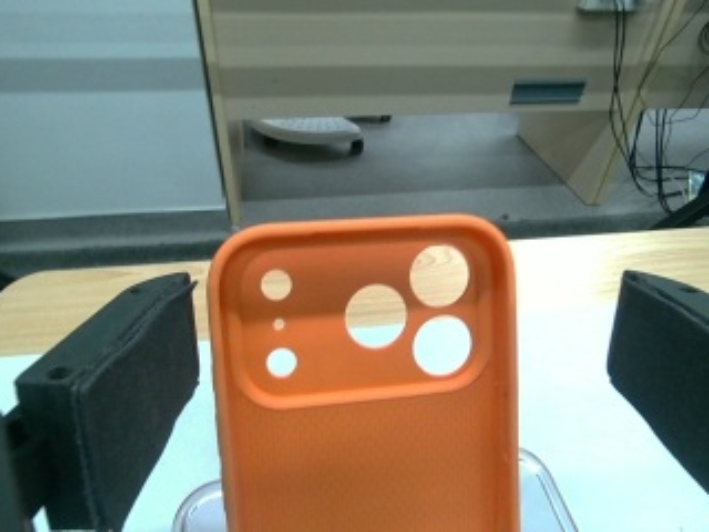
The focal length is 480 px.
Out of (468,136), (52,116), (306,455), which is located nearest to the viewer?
(306,455)

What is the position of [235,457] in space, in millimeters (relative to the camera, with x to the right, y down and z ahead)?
(-30, 48, 120)

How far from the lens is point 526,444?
0.724 ft

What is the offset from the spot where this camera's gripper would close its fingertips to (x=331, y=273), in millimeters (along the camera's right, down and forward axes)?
(-15, -4, 7)

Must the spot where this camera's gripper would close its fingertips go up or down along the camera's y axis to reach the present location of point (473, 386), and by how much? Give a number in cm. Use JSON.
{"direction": "down", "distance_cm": 2.6}

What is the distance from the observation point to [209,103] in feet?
3.966

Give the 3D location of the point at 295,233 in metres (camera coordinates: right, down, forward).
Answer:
(-0.013, -0.007, 0.102)

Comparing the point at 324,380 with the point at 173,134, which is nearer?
the point at 324,380

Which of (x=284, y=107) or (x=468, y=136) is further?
(x=468, y=136)

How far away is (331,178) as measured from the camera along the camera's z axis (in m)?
1.692

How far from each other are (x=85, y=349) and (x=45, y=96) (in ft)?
4.349

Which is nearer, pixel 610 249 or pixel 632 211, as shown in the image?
pixel 610 249

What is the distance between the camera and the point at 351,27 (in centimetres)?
116.4

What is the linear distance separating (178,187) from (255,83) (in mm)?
361

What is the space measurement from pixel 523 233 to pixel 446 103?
468mm

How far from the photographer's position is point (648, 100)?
1418mm

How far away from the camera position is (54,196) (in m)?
1.284

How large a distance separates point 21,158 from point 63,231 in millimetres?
226

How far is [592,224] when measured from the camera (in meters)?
1.532

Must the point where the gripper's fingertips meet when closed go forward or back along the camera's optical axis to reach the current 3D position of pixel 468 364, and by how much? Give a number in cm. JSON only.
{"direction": "forward", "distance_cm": 1.9}

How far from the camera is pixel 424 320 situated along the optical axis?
129 mm

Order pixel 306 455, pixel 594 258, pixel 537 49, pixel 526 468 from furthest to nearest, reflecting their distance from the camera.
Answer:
pixel 537 49 → pixel 594 258 → pixel 526 468 → pixel 306 455

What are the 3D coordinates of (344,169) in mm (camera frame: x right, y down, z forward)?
(-37, -352, 1752)

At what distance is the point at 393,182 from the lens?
1687mm

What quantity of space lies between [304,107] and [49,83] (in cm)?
60.4

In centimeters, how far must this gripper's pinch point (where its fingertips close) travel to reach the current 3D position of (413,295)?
1.5

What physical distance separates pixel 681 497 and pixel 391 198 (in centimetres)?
144.3
